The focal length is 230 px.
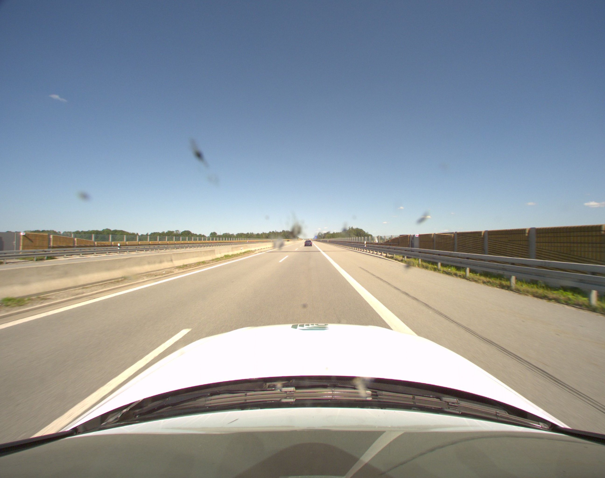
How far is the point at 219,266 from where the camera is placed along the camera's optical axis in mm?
13548

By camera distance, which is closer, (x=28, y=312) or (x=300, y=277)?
(x=28, y=312)

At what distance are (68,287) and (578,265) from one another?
1391cm

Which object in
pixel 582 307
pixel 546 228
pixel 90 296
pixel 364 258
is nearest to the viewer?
pixel 582 307

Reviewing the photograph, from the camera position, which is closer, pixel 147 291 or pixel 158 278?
pixel 147 291

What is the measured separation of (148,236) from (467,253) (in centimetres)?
3613

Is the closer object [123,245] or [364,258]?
[364,258]

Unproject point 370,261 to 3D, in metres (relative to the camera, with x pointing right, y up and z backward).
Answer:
(4.26, -1.57, -15.07)

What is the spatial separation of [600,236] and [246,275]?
37.0ft

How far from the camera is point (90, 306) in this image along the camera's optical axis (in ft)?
18.2

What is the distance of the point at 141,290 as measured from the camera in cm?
717

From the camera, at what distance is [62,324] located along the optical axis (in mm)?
4205

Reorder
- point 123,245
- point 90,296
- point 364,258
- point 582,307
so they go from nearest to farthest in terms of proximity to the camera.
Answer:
1. point 582,307
2. point 90,296
3. point 364,258
4. point 123,245

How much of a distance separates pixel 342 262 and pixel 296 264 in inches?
118

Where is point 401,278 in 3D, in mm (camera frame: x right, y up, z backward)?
(3550, -1521, -8466)

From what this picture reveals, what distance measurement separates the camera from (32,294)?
6.06 metres

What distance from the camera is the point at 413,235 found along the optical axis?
16929mm

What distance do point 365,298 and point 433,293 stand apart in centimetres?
205

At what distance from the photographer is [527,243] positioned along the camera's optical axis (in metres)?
7.94

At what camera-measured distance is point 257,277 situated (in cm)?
926

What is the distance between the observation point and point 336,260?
51.9 feet

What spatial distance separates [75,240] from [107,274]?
19.8 m

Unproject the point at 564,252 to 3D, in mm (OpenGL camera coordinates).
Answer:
(7682, -429, -6752)
